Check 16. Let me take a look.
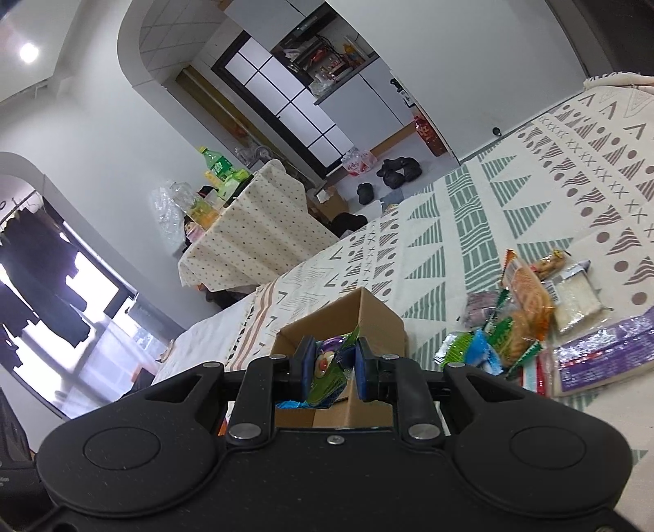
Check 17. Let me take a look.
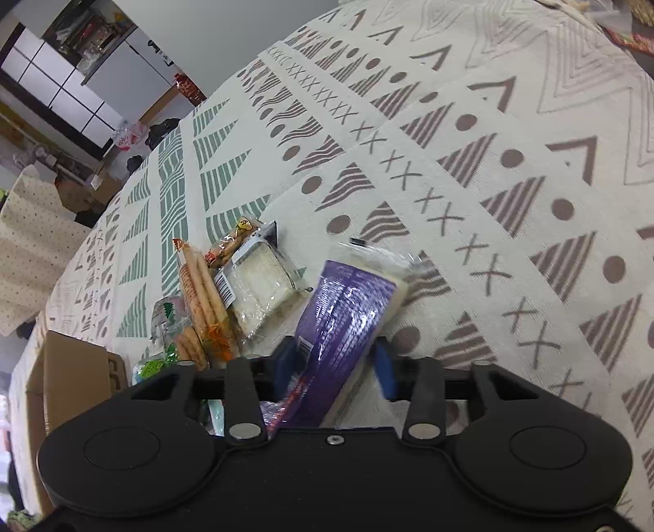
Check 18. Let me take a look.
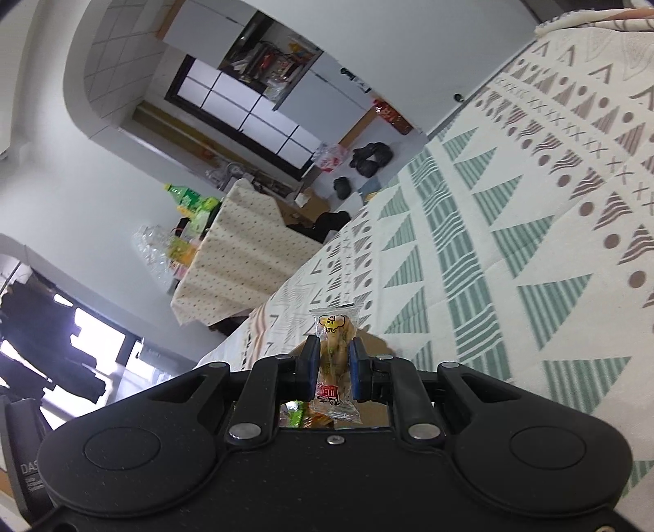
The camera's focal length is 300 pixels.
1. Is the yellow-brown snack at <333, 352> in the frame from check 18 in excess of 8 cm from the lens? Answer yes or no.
Yes
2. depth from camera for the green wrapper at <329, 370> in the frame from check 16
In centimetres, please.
12
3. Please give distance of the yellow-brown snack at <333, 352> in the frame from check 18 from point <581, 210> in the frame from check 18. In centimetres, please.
26
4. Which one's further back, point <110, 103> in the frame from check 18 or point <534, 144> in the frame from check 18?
point <110, 103> in the frame from check 18
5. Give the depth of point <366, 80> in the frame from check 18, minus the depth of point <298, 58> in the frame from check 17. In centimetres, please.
92
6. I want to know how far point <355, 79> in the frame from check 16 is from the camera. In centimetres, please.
218
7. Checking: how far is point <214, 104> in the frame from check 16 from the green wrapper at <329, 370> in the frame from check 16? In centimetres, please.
353
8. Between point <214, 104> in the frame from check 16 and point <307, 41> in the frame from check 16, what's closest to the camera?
point <307, 41> in the frame from check 16
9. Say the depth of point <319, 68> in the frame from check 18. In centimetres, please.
208
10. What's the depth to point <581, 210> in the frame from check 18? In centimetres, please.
21
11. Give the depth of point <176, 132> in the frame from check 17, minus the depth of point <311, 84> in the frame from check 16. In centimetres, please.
-209
